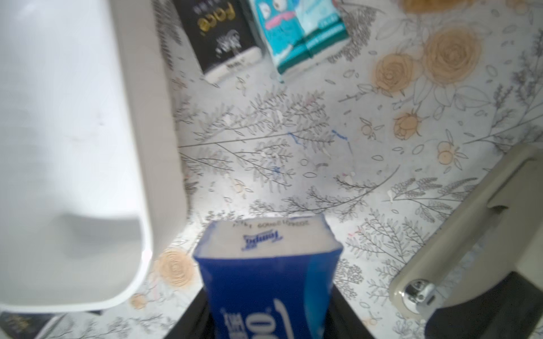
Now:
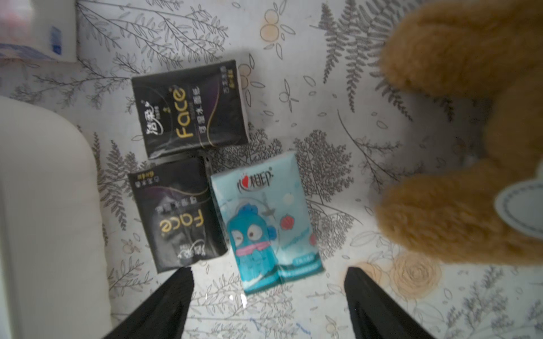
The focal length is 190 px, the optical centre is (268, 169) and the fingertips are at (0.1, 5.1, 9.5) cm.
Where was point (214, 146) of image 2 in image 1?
out of view
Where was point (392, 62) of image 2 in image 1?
out of view
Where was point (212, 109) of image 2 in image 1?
out of view
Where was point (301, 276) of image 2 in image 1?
[327, 41]
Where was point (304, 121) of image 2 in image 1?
out of view
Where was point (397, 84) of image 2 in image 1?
out of view
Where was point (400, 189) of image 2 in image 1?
out of view
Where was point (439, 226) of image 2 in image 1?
out of view
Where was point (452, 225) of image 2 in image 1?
out of view
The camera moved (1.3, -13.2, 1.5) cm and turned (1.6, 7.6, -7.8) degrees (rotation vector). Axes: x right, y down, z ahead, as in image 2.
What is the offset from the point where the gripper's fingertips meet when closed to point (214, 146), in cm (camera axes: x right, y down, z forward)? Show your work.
Same point in image 1: out of view, so can't triangulate
Depth ≈ 11.6 cm
Right of the camera = (x - centre x) × depth / focal length = (214 - 268) × 11.6 / 190 = -3.3 cm
Down from the camera = (y - centre y) × depth / focal length = (146 - 169) × 11.6 / 190 = -1.4 cm
From the fingertips = (right, down, depth) - fingertips = (-3.3, -1.4, 11.6) - (0.1, 5.1, 9.5) = (-3.4, -6.5, 2.1) cm
Between the fingers? no
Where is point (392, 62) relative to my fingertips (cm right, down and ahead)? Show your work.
Same point in image 1: out of view, so can't triangulate
Depth ≈ 12.1 cm
Right of the camera ≈ 7.9 cm
Down from the camera ≈ -6.4 cm
From the fingertips = (right, down, depth) - fingertips = (7.9, -6.4, 12.1) - (0.1, 5.1, 9.5) = (7.8, -11.5, 2.6) cm
Between the fingers? no
